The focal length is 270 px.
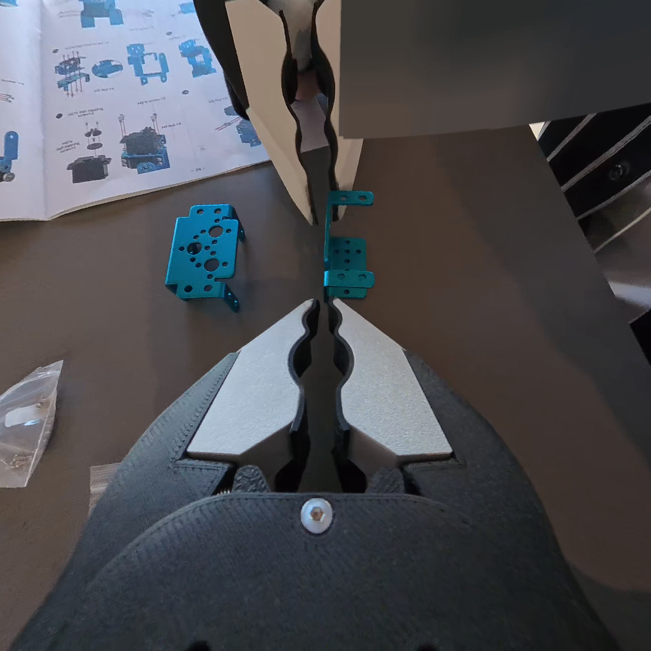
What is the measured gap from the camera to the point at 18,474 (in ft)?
0.431

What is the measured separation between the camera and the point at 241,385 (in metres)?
0.083

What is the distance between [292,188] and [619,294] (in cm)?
21.9

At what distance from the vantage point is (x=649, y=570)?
12.1 cm

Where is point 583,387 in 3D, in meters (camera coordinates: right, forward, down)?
(0.139, 0.147, 0.033)

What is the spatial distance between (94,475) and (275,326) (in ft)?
0.401

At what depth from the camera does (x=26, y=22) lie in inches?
9.61

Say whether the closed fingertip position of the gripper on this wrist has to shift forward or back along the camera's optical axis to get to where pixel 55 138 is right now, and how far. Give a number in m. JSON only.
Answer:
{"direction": "forward", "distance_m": 0.052}

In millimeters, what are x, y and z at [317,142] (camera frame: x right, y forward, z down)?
(-6, 206, -138)

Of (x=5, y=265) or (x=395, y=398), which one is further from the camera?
(x=5, y=265)

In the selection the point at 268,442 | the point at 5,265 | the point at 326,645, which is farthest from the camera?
the point at 5,265

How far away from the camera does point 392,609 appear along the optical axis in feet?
0.131

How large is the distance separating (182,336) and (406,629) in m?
0.156

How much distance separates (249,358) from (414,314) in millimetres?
105

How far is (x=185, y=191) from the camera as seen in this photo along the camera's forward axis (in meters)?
0.192

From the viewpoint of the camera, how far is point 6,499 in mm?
131

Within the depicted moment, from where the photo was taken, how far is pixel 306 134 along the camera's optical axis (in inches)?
8.23

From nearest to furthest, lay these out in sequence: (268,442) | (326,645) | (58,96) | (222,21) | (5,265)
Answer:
(326,645) → (268,442) → (222,21) → (5,265) → (58,96)

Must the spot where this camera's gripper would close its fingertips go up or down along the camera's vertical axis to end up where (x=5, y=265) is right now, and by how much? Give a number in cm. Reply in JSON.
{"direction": "up", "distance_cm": 2.4}

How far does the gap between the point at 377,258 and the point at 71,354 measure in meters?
0.188

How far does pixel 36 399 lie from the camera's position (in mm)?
141

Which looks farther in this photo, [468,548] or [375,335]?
[375,335]

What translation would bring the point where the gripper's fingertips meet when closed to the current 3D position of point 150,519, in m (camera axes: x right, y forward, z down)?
(-0.034, -0.099, 0.052)

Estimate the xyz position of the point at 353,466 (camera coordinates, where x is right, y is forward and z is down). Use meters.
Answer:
(0.014, 0.135, 0.070)

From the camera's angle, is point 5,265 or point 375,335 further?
point 5,265

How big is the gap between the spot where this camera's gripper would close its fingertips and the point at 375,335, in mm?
55

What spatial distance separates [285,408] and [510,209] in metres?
0.202
